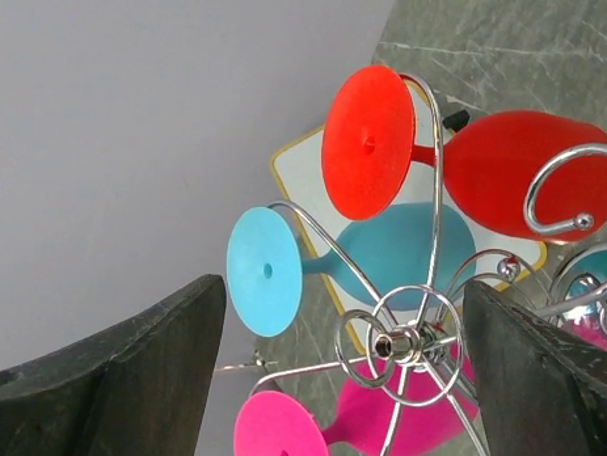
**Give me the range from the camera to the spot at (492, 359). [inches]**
4.6 inches

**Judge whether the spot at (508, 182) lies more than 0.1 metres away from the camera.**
yes

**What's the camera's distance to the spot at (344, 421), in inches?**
12.6 inches

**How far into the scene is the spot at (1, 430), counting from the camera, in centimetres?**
5.9 centimetres

